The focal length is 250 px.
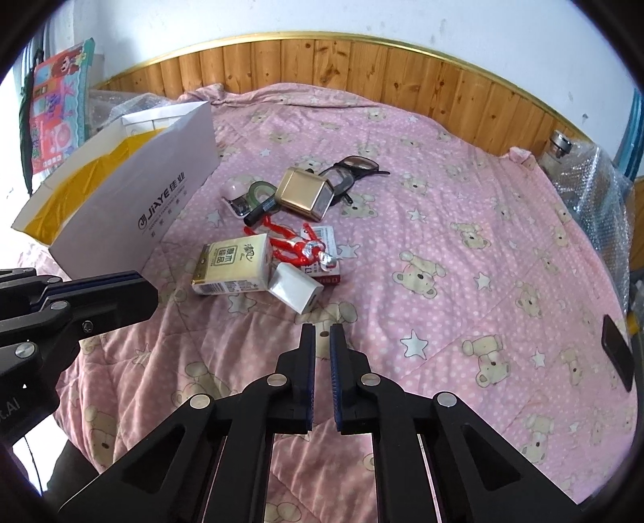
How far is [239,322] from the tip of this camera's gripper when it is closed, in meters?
0.116

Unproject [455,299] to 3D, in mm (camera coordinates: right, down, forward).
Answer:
(151, 36, 243)

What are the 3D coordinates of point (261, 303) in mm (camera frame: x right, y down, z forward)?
(-55, 36, 231)

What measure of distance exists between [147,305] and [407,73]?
2.228 ft

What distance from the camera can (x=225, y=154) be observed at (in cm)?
41.0

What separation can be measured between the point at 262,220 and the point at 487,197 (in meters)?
0.398

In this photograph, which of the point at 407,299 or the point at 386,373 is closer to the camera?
the point at 386,373

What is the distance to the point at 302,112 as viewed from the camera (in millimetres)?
533

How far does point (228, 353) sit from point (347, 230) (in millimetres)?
191

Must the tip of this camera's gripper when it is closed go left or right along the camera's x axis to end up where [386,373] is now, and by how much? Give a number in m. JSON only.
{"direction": "right", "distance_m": 0.057}

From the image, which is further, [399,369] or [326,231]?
[326,231]

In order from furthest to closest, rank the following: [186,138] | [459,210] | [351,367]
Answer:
[459,210], [186,138], [351,367]

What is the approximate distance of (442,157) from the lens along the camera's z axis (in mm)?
453

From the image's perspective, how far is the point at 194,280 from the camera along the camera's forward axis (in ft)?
0.721

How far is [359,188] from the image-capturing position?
35.4 centimetres

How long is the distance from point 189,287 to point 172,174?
15.7cm

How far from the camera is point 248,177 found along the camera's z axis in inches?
14.17

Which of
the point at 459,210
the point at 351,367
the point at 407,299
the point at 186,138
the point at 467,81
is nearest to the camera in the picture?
the point at 351,367

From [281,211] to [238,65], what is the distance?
1.891ft

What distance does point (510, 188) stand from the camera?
406 millimetres

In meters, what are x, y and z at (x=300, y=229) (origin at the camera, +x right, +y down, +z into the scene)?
(-0.022, -0.044, 0.290)

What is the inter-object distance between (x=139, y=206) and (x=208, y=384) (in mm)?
204

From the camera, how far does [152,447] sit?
0.042 m

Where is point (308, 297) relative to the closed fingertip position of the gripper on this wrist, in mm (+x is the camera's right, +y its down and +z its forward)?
(-10, -10, 84)

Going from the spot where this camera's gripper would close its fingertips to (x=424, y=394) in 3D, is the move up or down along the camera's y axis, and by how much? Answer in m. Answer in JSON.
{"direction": "down", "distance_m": 0.075}

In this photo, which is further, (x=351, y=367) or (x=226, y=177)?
(x=226, y=177)

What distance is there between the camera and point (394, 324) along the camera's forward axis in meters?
0.224
